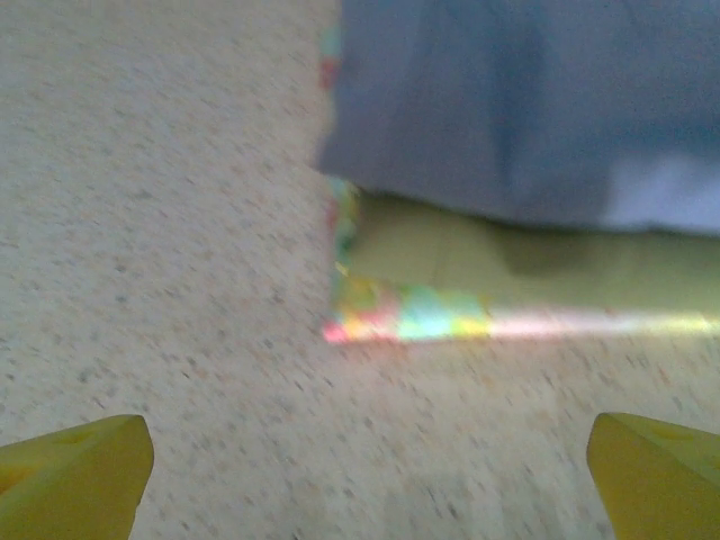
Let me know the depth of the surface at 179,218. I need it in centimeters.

22.0 centimeters

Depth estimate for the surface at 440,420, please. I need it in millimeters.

158 millimeters

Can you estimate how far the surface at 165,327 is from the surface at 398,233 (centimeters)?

12.3 centimeters

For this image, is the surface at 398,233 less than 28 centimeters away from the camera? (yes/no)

yes

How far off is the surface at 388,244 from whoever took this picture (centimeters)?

12.2 centimeters

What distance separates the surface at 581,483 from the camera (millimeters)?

143 millimeters

